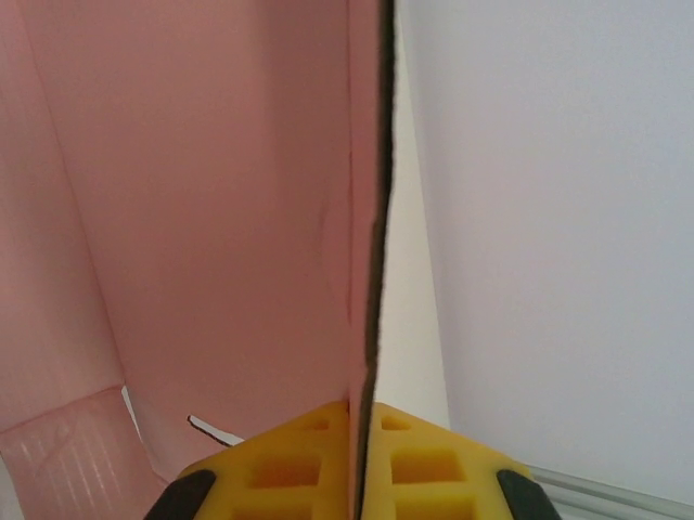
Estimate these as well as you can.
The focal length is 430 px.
Operator: Report the point-to-point distance between pixel (544, 29) and pixel (461, 51). Answer in centimeters.
Robot: 7.5
Operator: How much distance separates the camera from pixel (616, 261) (centimeters)?
Robot: 41.2
Operator: Now determine: pixel (519, 457) or pixel (424, 356), which is farther from the camera?
Robot: pixel (519, 457)
Operator: Say how far pixel (424, 356) is from pixel (521, 144). Answer in centimeters.
Robot: 24.2
Operator: Which is closer to where the photo was taken from, pixel (618, 385) or pixel (544, 29)?
Robot: pixel (544, 29)
